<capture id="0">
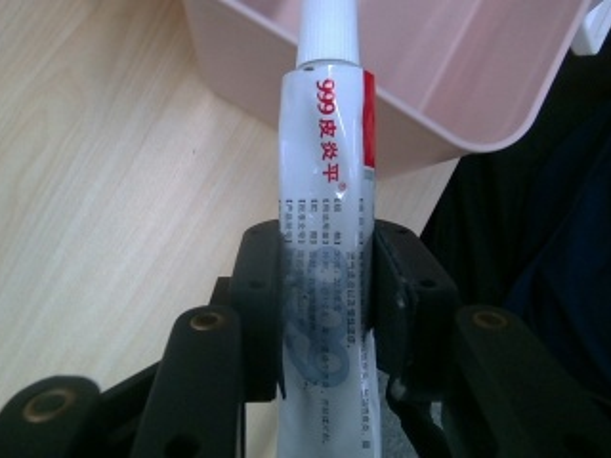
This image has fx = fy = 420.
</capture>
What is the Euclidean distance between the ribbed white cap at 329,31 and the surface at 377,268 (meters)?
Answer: 0.056 meters.
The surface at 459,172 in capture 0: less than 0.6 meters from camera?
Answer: Yes.
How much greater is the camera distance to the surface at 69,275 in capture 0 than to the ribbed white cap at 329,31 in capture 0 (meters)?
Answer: 0.153 meters.
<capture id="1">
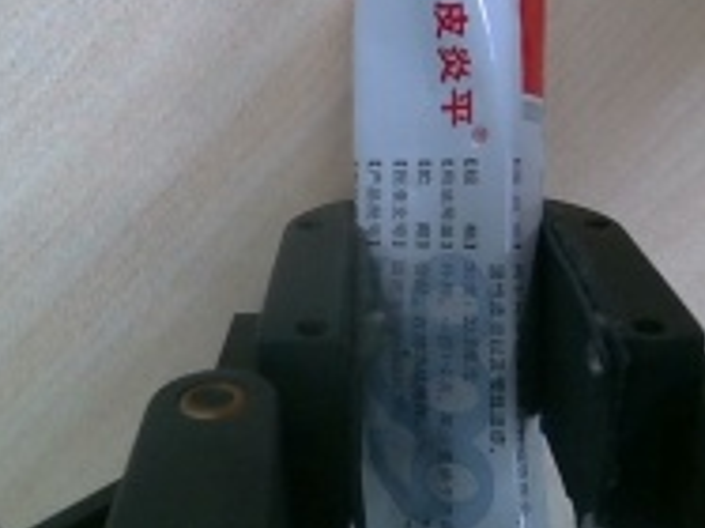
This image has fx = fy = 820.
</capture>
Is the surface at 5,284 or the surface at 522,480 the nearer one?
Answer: The surface at 522,480.
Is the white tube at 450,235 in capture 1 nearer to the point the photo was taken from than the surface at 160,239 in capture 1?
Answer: Yes.
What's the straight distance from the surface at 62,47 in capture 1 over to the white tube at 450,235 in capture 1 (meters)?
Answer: 0.064 meters.
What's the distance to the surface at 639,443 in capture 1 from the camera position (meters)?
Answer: 0.076 meters.
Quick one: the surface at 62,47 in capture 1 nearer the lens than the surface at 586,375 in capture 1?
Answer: No.
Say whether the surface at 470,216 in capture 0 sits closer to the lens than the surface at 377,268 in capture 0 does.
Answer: No.
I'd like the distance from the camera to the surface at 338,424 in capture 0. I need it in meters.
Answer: 0.096 meters.
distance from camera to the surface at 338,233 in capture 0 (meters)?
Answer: 0.096 meters.
